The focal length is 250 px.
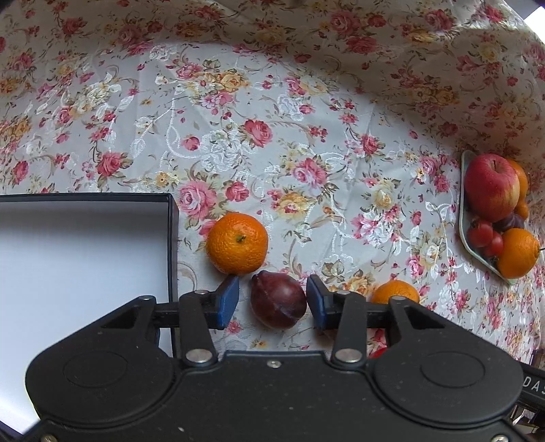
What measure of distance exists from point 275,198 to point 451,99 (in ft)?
0.776

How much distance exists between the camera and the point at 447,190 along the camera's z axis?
24.7 cm

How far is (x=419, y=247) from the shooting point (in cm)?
21.9

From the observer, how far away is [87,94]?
0.177 metres

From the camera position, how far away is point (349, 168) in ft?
0.703

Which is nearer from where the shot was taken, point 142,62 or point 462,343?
point 462,343

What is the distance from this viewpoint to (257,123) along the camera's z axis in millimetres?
207

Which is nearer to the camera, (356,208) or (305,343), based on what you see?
(305,343)

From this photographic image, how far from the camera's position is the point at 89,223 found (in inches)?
5.97

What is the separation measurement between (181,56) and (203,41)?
0.111 ft

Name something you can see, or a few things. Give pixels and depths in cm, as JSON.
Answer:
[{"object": "dark purple plum", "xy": [278, 299], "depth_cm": 14.4}, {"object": "table", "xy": [307, 119], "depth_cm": 21.8}, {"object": "pale green plate", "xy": [463, 228], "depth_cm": 23.8}, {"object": "red apple", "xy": [492, 190], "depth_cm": 19.6}]

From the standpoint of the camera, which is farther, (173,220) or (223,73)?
(223,73)

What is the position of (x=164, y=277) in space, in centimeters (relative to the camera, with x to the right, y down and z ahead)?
(-7.7, 3.9, 16.1)

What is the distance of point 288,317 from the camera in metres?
0.143

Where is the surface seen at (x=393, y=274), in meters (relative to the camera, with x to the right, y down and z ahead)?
(0.105, 0.047, 0.206)

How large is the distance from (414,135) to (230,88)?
0.208m

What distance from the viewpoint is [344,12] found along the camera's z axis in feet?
0.574

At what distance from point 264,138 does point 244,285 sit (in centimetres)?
12.0
